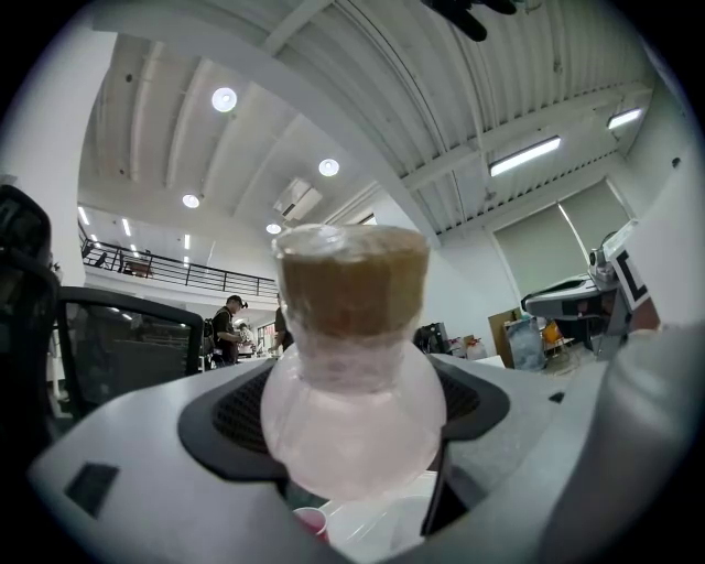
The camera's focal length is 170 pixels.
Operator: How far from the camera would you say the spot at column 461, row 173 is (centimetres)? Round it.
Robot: 184 cm
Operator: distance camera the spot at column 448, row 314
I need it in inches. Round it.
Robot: 120 in
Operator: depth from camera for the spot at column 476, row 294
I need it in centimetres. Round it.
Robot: 278 cm
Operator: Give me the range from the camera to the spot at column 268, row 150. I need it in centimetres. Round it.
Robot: 373 cm
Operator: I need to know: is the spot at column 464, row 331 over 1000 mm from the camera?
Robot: yes
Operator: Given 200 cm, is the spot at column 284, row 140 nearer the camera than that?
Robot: no
